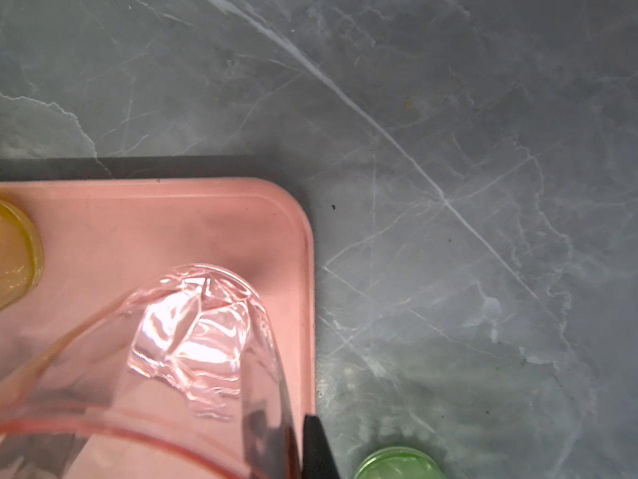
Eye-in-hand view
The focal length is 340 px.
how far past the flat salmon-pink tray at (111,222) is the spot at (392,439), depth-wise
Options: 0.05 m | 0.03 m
0.03 m
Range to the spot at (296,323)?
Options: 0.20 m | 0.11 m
0.20 m
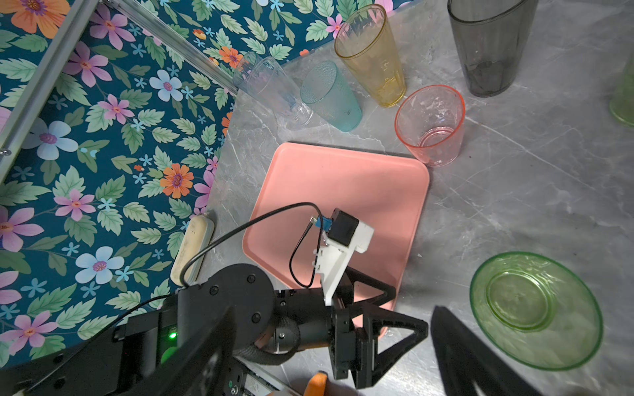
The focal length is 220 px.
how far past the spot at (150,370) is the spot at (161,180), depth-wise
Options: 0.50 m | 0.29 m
0.50 m
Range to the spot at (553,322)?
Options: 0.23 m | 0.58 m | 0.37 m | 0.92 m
0.23 m
